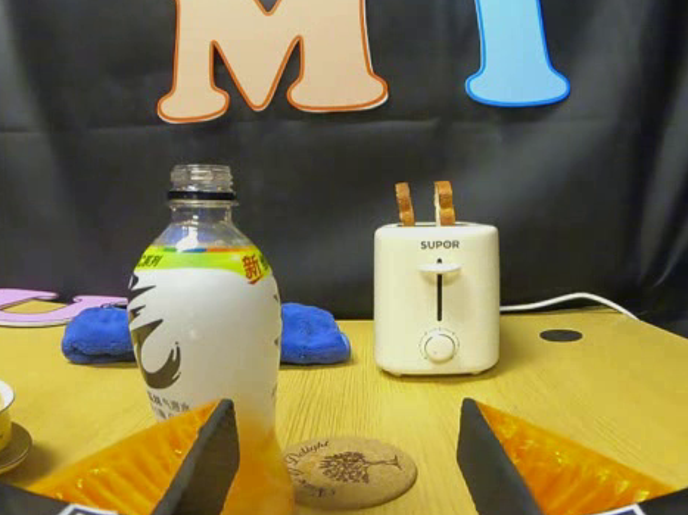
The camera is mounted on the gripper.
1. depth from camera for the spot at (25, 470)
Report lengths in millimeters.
Roughly 239 mm from the viewpoint.
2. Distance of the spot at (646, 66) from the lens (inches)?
Maybe 24.6 in.
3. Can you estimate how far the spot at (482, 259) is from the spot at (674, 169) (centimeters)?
About 48.7 cm apart.
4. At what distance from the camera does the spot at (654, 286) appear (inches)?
27.1 in, roughly.
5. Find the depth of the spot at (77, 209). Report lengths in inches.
32.1 in or so.
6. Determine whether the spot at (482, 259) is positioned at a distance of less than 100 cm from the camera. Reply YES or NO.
YES.
